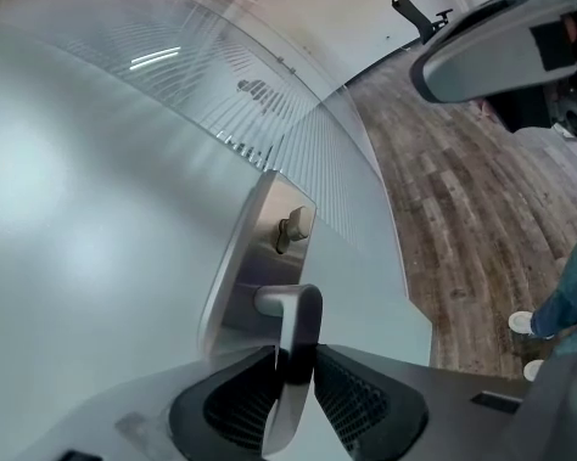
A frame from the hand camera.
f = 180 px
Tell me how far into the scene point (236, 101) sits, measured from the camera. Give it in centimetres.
44.3 cm
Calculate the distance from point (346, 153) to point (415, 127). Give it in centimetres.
109.9 cm
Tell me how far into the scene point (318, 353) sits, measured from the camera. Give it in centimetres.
8.5 cm
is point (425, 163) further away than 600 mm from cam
yes
